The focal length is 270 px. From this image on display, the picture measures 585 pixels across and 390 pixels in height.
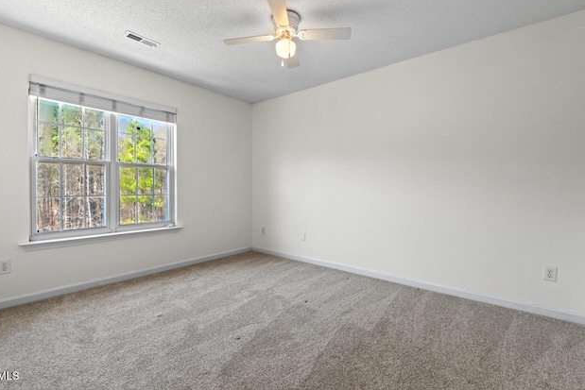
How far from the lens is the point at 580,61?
7.47ft

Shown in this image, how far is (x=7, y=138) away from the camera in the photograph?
2476mm

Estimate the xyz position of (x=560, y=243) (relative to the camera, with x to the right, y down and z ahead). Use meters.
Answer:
(2.32, 0.42, 2.37)

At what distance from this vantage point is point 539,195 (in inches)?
96.6

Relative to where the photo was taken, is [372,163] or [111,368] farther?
[372,163]

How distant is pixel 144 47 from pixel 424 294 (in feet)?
13.0

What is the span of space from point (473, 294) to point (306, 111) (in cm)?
306

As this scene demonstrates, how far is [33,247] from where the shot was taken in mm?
2617

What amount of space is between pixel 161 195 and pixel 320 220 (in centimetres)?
225

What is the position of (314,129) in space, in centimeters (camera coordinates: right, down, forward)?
(32, -96, 400)

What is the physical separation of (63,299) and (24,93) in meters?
2.02

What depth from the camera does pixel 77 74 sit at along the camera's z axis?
9.39 ft

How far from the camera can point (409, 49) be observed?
2893mm

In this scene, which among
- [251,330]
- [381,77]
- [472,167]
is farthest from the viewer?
[381,77]

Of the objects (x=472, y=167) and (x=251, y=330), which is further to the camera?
(x=472, y=167)

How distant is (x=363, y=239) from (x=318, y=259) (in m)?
0.79

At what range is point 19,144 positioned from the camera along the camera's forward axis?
8.34 feet

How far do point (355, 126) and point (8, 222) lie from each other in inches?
150

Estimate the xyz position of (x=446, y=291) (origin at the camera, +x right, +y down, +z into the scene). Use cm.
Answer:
(164, 103, 292)

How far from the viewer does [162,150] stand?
145 inches

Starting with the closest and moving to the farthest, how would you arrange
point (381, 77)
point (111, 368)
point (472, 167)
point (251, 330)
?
point (111, 368), point (251, 330), point (472, 167), point (381, 77)

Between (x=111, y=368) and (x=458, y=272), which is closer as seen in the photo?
(x=111, y=368)

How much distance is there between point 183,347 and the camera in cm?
193
